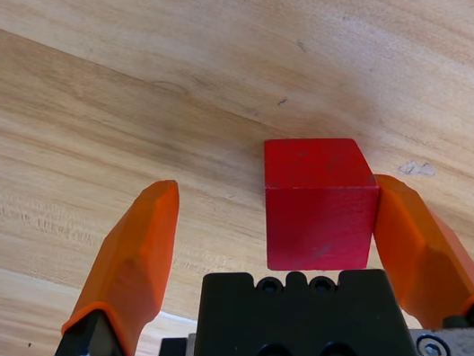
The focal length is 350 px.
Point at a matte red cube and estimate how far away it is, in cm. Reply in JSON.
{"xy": [321, 188], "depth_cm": 11.8}
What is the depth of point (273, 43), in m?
0.136
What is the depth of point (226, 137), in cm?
15.7
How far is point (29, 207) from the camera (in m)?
0.180
